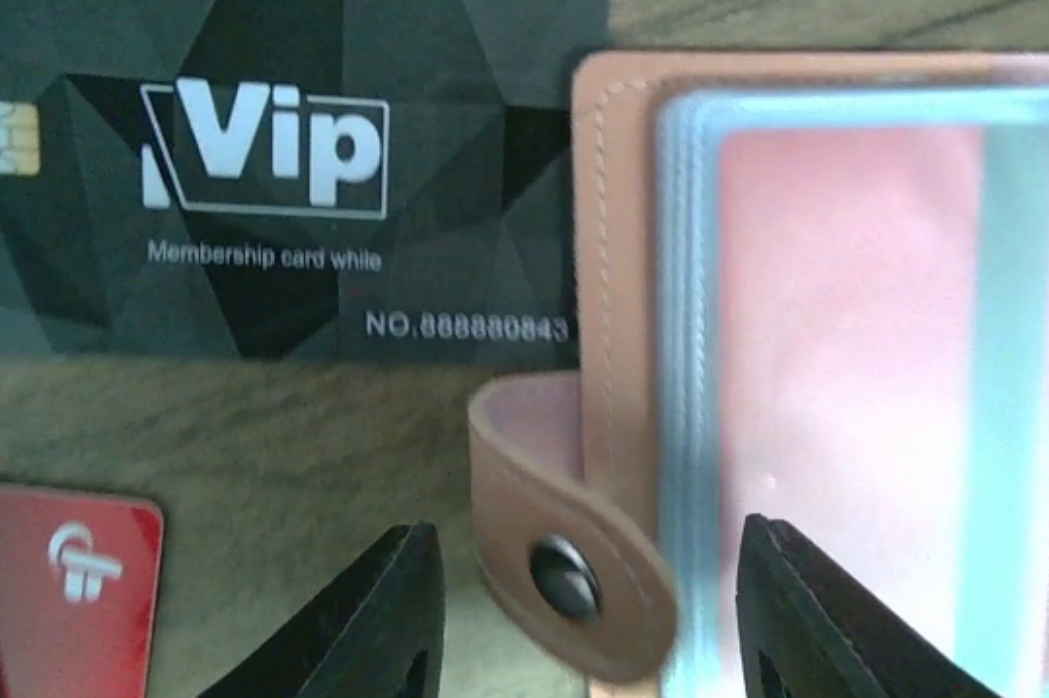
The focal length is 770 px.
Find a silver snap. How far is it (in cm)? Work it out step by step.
Pixel: (565, 580)
Edge pixels: (545, 541), (586, 623)
Apparent size = √((586 − 545)² + (623 − 541)²) = 92 px
Physical size ≈ 1.1 cm
Distance = focal length × physical size ÷ apparent size = 770 × 1.1 ÷ 92 = 9.2 cm
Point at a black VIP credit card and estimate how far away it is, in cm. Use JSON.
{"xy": [244, 146], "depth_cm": 9.6}
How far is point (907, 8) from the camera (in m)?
0.105
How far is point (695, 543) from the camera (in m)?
0.104
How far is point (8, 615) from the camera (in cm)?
10.1
